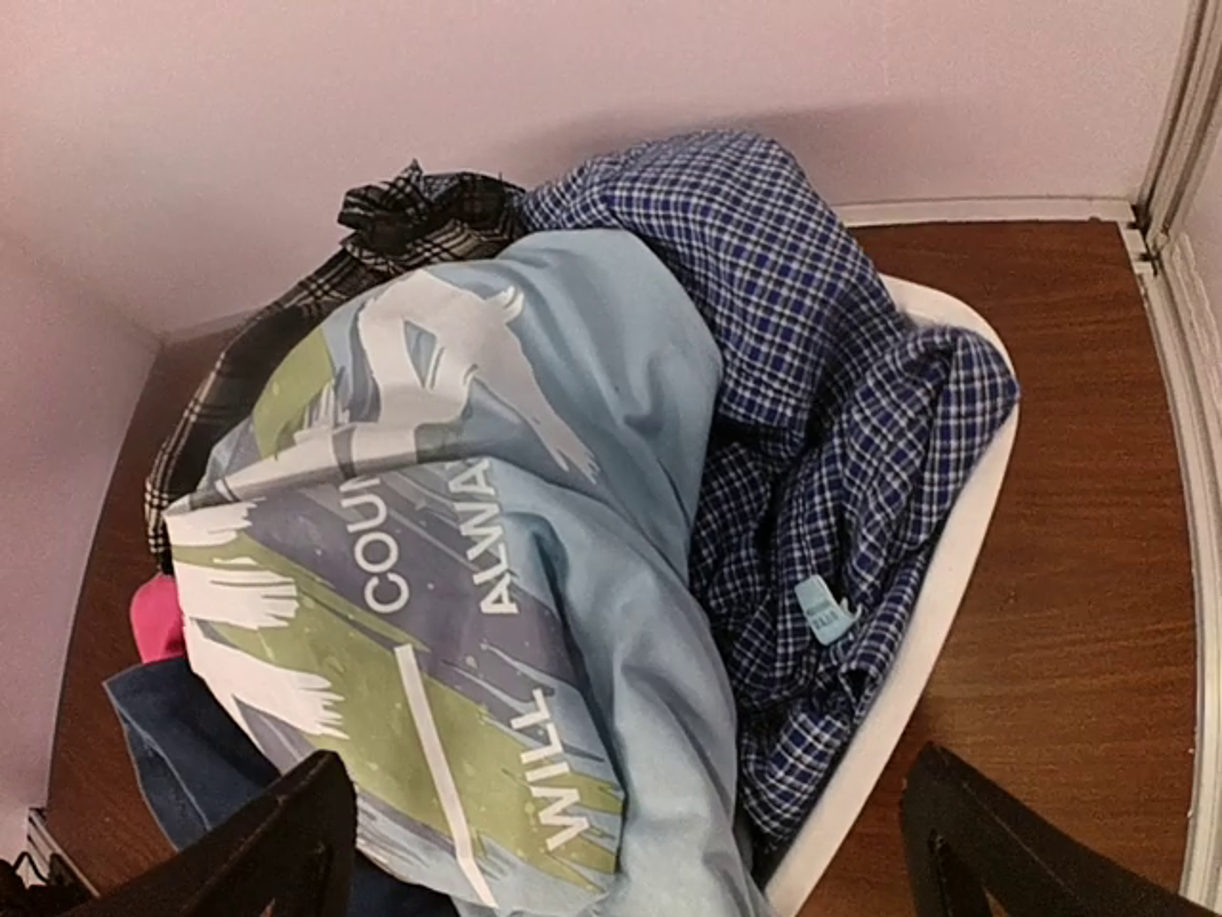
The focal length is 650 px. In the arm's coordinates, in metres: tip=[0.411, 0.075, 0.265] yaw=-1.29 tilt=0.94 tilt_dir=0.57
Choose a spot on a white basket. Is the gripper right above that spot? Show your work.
White basket: at (799, 870)
Going straight down, the gripper lands at: (710, 785)
Gap right in the image ≈ 0.017 m
Gap up in the image ≈ -0.025 m
Image right, in the arm's axes = (cos(yaw), sin(yaw)) = (cos(-1.29), sin(-1.29)) = (0.277, -0.961)
Image up, in the arm's axes = (-sin(yaw), cos(yaw)) = (0.961, 0.277)
Move = gap right × image right + gap up × image up = 0.017 × (0.277, -0.961) + (-0.025) × (0.961, 0.277) = (-0.019, -0.023) m
New position = tip + move = (0.411, 0.075) + (-0.019, -0.023) = (0.392, 0.052) m
Distance to move = √((-0.019)² + (-0.023)²) = 0.030 m
Lined up (within 0.02 m)? 0.030 ≥ 0.02, so no
